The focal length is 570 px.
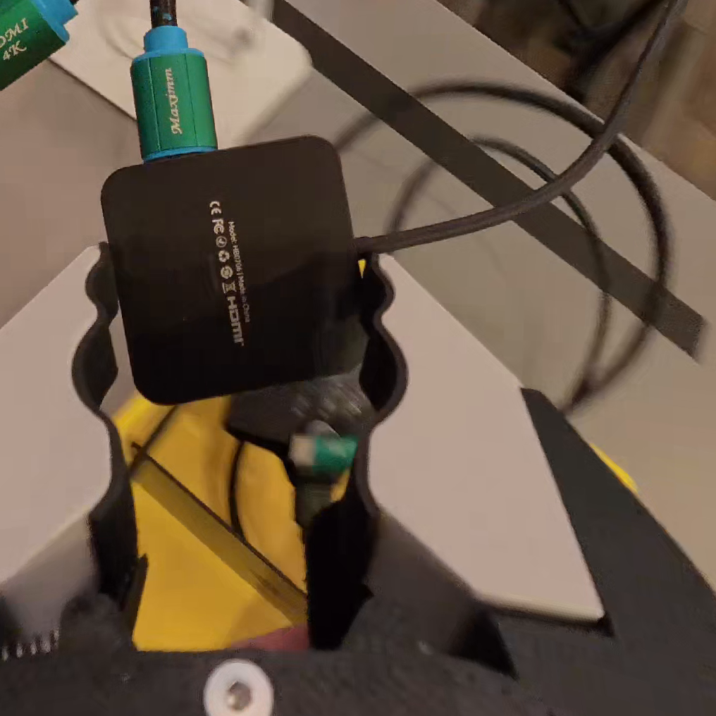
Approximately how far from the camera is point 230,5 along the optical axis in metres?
0.46

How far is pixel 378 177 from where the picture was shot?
1.531ft

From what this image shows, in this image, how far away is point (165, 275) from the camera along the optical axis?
0.437 feet

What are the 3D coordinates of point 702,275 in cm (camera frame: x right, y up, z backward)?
(29.2, 8.1, -58.3)

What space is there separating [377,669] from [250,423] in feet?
0.79

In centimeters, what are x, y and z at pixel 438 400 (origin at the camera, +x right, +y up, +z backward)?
(1.0, -0.6, -9.3)

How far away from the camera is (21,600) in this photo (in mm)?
59

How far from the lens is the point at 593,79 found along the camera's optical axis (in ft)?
6.18

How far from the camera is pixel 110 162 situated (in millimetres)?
366

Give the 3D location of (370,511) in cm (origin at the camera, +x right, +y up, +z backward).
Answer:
(0.0, -1.9, -7.5)

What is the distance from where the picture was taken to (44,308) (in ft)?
0.32

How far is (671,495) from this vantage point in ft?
1.57

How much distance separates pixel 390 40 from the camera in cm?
52.8
